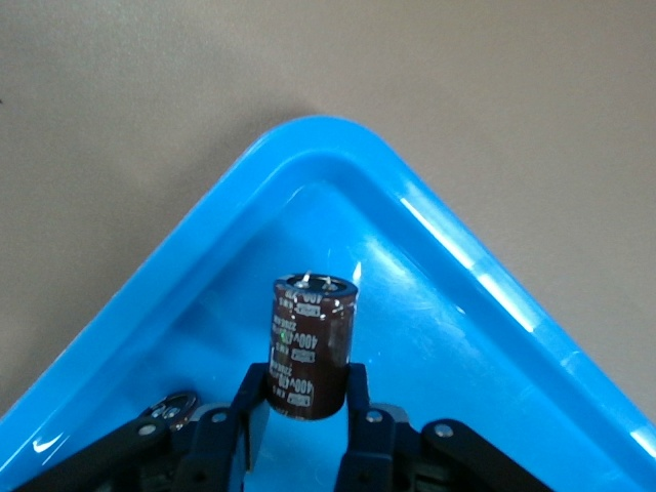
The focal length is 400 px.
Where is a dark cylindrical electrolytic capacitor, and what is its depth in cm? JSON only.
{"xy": [313, 304], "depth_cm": 12.8}
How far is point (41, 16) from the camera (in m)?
0.154
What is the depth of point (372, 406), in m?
0.129
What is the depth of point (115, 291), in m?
0.176
